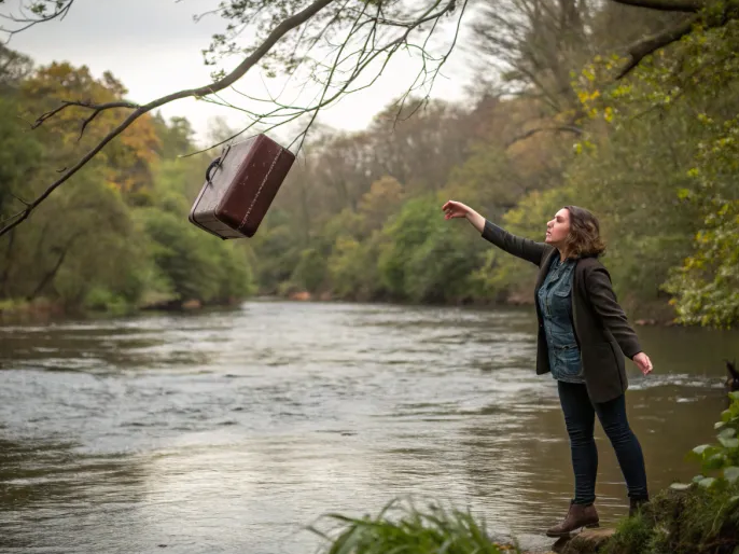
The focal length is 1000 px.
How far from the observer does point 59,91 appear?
50403mm

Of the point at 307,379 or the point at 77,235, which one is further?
the point at 77,235

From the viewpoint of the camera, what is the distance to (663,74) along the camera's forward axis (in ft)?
37.6

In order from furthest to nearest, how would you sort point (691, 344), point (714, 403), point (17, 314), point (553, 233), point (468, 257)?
point (468, 257) → point (17, 314) → point (691, 344) → point (714, 403) → point (553, 233)

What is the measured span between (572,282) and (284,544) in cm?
232

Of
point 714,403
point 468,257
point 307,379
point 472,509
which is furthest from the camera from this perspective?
point 468,257

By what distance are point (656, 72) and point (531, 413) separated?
14.5ft

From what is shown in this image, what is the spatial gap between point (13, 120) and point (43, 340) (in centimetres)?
1836

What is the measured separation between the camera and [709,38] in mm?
10494

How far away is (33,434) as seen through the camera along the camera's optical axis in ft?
36.9

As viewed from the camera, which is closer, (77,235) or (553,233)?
(553,233)

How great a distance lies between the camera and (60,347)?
24.5 m

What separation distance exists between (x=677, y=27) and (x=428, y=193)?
195ft

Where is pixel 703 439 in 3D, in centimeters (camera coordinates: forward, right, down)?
(989, 331, 161)

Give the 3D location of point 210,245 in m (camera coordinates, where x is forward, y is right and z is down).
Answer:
(63.77, -10.18, -2.04)

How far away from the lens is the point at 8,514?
692 centimetres

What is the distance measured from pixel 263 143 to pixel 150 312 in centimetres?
4550

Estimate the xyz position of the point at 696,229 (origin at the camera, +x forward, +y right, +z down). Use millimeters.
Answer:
(23123, 7568, -1109)

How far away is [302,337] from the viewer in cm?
2973

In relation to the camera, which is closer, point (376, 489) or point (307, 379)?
point (376, 489)

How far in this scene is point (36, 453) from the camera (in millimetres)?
9909

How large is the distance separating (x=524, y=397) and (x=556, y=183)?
1291 inches

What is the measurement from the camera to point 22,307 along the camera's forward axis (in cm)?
4317
